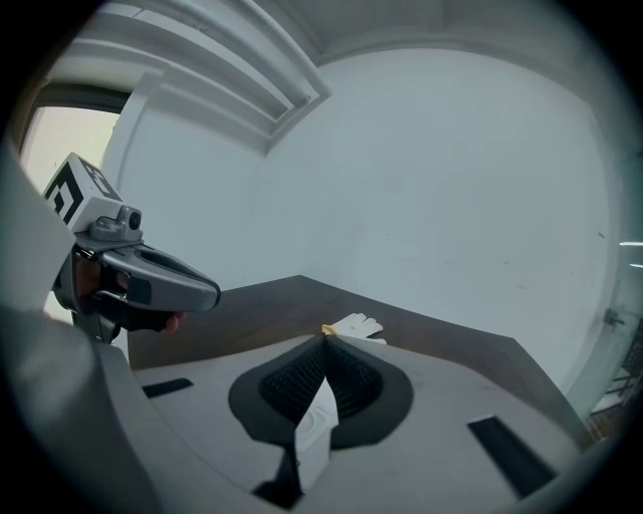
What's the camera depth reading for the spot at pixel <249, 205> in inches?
44.4 inches

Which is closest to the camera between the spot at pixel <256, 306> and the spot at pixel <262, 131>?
the spot at pixel <256, 306>

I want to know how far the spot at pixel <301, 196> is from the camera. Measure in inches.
37.2 inches

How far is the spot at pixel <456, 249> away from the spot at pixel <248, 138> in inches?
61.6 inches

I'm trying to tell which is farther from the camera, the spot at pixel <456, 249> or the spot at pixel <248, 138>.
the spot at pixel <248, 138>

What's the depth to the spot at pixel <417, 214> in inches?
24.9 inches

